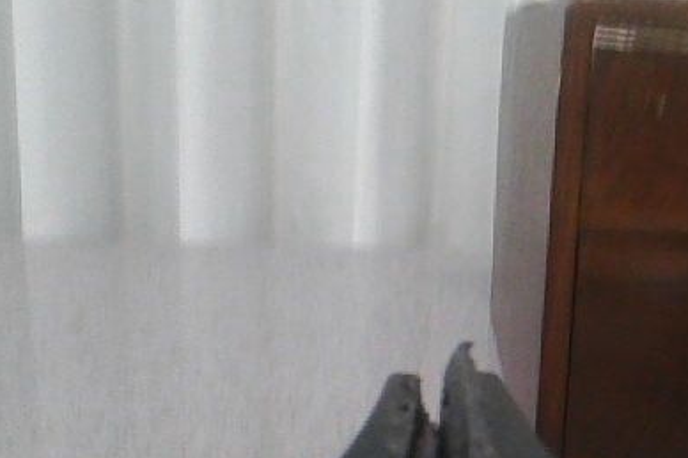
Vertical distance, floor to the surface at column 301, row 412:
0.0 centimetres.
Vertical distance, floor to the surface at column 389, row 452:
15.4 centimetres.
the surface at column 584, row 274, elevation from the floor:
10.1 centimetres.
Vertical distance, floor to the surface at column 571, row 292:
9.3 centimetres.
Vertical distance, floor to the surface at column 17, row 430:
0.0 centimetres.
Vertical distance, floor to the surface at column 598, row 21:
20.3 centimetres.
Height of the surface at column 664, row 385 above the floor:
5.4 centimetres.
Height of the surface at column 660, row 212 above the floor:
12.9 centimetres.
